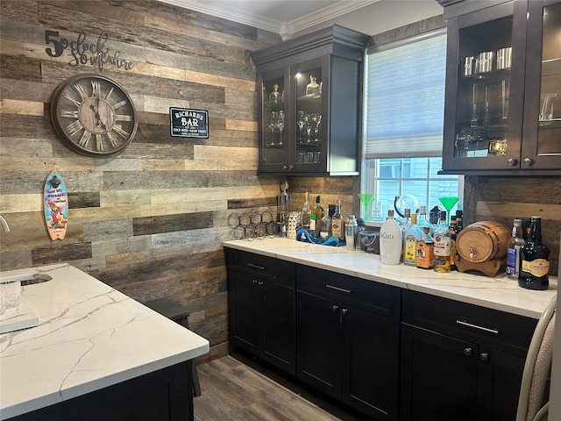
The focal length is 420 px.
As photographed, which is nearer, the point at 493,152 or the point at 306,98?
the point at 493,152

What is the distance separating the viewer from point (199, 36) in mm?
3053

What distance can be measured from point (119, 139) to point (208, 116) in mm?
713

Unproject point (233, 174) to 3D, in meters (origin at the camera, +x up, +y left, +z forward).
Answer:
(0.28, 0.37, 3.32)

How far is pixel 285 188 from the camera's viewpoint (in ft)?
11.9

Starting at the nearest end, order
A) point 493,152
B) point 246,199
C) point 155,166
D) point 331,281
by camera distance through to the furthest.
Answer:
point 493,152
point 331,281
point 155,166
point 246,199

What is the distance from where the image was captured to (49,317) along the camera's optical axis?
1.59 metres

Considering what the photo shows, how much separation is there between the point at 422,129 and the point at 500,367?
5.07 ft

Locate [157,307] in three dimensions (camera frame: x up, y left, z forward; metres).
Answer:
(-0.61, 0.77, 2.61)

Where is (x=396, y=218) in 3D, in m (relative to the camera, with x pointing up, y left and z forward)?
(-0.06, -0.78, 2.78)

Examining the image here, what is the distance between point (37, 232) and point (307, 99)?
77.4 inches

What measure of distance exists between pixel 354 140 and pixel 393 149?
295 mm

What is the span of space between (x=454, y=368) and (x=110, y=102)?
8.07ft

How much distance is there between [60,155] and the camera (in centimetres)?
249

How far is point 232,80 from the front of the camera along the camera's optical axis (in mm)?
3275

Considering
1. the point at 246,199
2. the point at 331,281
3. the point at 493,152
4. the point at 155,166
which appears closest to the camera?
the point at 493,152

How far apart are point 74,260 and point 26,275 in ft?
1.21

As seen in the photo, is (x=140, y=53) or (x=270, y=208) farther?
(x=270, y=208)

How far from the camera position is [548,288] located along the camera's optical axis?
1.91m

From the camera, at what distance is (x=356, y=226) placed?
9.45ft

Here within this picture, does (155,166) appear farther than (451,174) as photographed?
Yes

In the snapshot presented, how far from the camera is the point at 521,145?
1939 millimetres

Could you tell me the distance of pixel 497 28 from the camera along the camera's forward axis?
2.03 m
